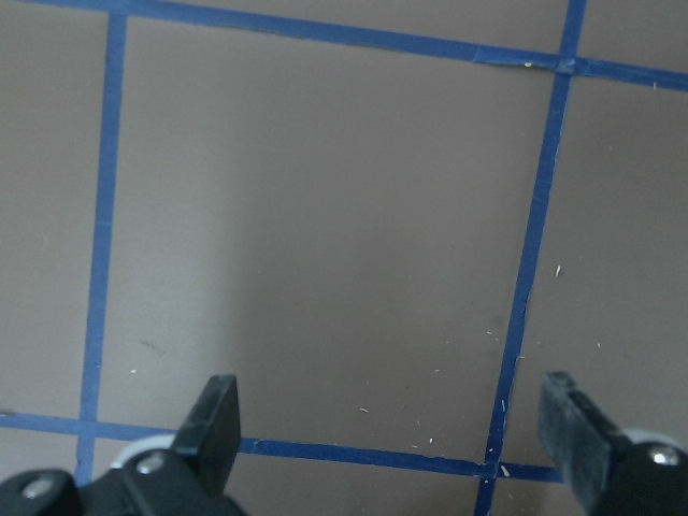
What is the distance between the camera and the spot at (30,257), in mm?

277 millimeters

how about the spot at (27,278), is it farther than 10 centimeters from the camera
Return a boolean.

True

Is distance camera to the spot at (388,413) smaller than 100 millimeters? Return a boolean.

False

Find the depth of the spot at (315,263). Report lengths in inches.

11.1 inches

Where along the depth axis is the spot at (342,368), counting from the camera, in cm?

29.0 centimeters

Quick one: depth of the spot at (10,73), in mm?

265 millimeters

